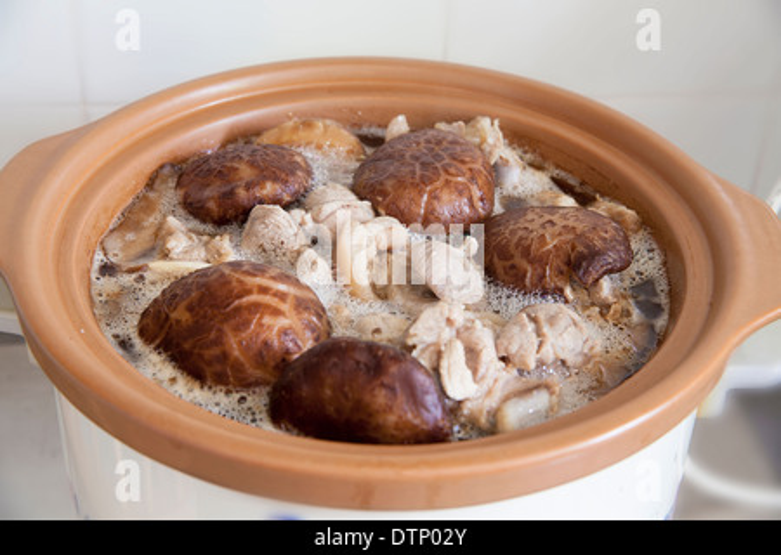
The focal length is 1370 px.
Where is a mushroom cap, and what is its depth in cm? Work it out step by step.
Location: (235, 323)
Opposite edges: (139, 328), (327, 318)
Apparent size = √((327 − 139)² + (328 − 318)²) = 188 px
Actual size ≈ 5.5 cm
Distance = focal length × actual size ÷ apparent size = 1370 × 5.5 ÷ 188 = 40.1 cm
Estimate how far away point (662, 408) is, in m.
0.375
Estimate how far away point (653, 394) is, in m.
0.376
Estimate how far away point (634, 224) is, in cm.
46.2
